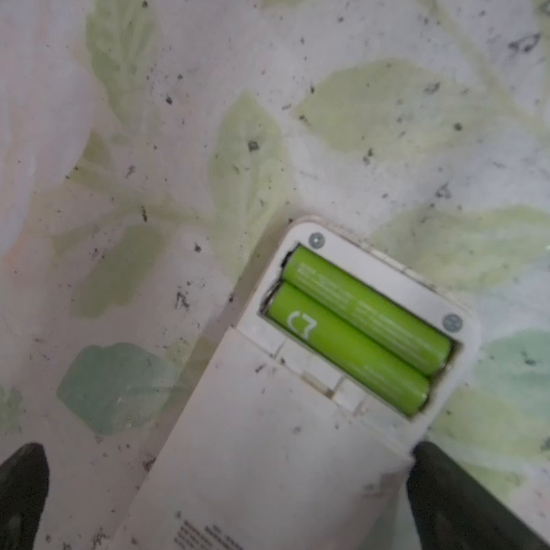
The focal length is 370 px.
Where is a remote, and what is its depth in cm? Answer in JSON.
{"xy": [264, 481], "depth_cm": 9.9}
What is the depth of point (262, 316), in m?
0.102
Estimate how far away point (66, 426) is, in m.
0.140
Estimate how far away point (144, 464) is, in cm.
12.9
